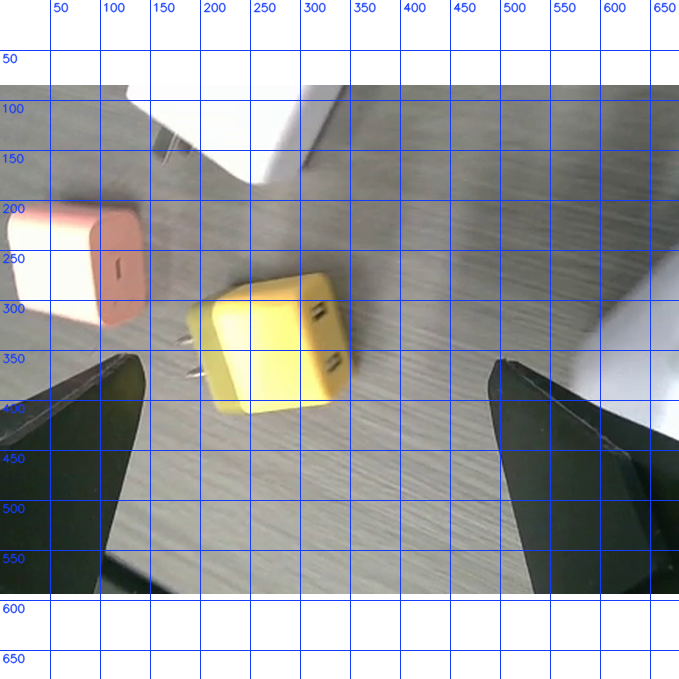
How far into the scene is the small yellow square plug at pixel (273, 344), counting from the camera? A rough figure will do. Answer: 0.19 metres
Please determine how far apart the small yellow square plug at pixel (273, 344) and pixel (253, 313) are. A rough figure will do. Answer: 0.01 metres
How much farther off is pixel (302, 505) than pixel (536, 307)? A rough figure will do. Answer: 0.07 metres
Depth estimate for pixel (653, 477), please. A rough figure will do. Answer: 0.08 metres
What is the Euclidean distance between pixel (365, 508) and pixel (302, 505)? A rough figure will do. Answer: 0.03 metres
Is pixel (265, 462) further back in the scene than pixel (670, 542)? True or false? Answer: true
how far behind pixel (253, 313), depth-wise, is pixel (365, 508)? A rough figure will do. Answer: 0.05 metres
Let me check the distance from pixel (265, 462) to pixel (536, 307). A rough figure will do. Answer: 0.13 metres
